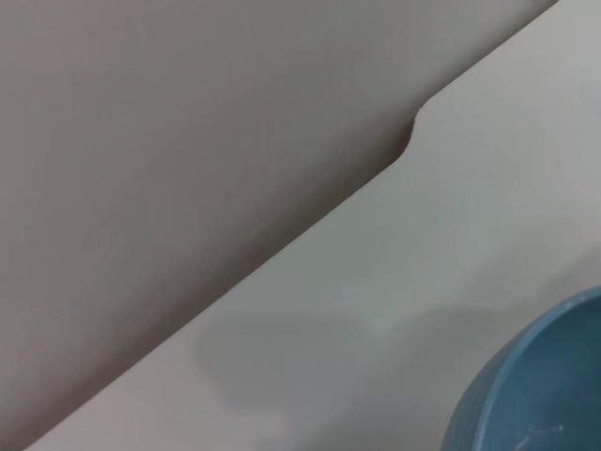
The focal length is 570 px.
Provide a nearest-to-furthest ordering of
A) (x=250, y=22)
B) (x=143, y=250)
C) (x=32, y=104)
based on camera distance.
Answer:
(x=32, y=104) < (x=250, y=22) < (x=143, y=250)

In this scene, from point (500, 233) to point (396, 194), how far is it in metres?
0.072

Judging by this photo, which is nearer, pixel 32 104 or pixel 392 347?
pixel 32 104

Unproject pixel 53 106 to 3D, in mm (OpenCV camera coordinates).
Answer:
(-98, -50, 236)

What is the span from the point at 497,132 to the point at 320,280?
0.570 feet

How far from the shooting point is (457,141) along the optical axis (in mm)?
416

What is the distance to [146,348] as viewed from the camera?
0.394 metres

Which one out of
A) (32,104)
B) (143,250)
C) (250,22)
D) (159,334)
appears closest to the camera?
(32,104)

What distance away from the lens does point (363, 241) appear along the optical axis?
377 mm

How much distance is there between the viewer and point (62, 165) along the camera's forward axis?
0.257 meters

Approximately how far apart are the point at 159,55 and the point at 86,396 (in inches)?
9.37

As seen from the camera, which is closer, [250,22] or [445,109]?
[250,22]

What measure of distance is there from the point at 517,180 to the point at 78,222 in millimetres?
282

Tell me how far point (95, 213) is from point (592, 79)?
0.372m

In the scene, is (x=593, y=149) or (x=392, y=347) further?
(x=593, y=149)

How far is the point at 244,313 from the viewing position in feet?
1.174

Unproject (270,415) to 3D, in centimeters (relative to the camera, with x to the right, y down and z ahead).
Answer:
(-1.3, 10.6, 32.2)

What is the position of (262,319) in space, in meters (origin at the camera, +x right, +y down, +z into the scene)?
(-0.020, 0.057, 0.354)

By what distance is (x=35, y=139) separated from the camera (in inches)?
9.44

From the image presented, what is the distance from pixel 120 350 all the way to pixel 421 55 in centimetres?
28.7

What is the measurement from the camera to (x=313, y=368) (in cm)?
33.4

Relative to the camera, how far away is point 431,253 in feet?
1.208

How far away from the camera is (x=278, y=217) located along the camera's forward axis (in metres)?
0.408
